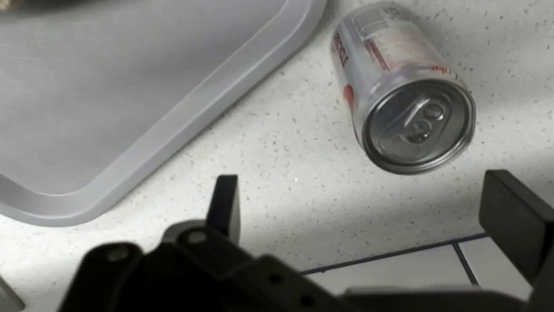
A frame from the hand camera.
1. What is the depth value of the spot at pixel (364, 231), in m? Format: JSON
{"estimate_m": 0.394}
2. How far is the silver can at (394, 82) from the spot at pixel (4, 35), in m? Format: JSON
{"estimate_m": 0.236}
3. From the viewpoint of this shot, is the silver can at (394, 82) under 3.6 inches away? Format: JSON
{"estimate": false}
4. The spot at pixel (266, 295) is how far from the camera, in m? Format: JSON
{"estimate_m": 0.086}
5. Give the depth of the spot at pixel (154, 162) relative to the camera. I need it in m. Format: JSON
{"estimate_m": 0.320}
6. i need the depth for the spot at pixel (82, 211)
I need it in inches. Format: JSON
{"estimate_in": 13.6}
